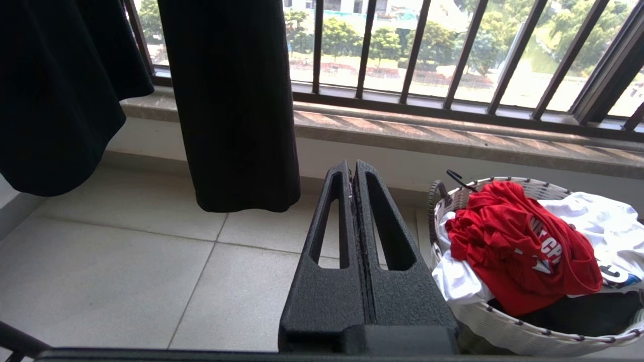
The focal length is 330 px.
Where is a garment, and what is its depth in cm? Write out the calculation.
Location: (526, 253)
Opposite edges: (489, 287), (558, 218)
Size in the image = √((558 - 489)² + (287 - 218)²) = 98 px
Actual size ≈ 16.3 cm
Distance = focal length · actual size / size in the image = 330 · 16.3 / 98 = 54.9 cm
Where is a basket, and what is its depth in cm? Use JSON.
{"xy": [508, 333], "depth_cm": 54.6}
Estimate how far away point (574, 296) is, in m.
0.56
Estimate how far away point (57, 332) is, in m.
0.80
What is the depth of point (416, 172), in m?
1.05
